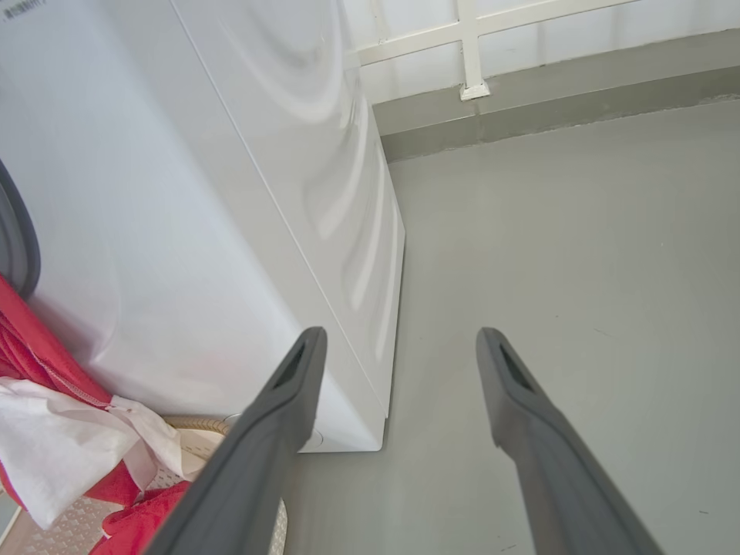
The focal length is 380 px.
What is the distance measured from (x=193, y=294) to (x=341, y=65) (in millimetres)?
332

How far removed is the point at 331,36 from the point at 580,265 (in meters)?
0.459

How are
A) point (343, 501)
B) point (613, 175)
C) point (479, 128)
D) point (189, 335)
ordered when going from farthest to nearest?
point (479, 128), point (613, 175), point (343, 501), point (189, 335)

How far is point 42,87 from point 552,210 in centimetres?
68.5

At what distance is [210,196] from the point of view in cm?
20.7

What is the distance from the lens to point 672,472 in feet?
1.107

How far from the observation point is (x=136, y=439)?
366mm

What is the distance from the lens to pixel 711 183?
1.945 ft

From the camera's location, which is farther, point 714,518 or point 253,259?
point 714,518

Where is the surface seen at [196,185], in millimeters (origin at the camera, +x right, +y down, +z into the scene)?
(-91, -48, 202)

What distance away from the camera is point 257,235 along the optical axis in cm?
24.0

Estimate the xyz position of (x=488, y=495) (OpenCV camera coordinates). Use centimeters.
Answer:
(11.9, 22.0, 37.4)

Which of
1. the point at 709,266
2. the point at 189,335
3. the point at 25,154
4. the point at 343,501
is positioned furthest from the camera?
the point at 709,266

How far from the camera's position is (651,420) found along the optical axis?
14.79 inches

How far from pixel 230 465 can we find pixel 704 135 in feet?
3.198

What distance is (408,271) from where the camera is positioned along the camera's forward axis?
2.156ft

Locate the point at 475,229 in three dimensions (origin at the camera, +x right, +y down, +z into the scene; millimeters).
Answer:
(196, -88, 690)

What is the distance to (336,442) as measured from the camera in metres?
0.407

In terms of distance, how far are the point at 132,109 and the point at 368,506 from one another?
409 millimetres

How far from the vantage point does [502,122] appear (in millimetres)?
868

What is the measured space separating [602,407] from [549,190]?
44.7 centimetres

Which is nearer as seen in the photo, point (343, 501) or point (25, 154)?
point (25, 154)

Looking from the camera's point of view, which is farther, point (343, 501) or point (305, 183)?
point (343, 501)
